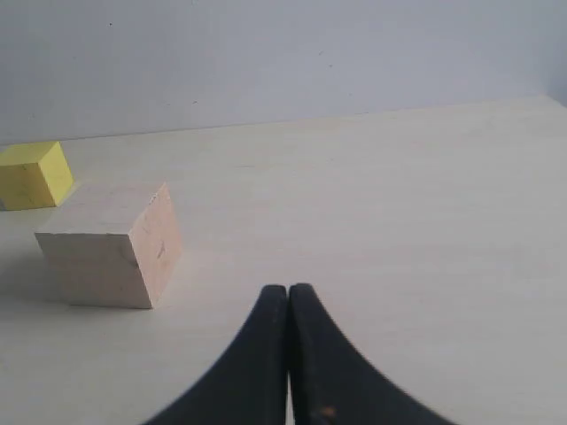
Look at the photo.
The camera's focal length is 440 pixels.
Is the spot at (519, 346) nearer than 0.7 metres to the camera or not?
yep

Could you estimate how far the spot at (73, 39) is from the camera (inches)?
Around 24.2 inches.

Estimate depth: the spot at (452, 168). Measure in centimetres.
About 50.5 centimetres from the camera.

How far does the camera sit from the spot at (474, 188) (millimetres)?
Close to 465 millimetres.

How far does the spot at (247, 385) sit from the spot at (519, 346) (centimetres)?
About 28.9 centimetres apart.

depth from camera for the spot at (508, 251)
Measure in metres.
That's 0.377 metres.

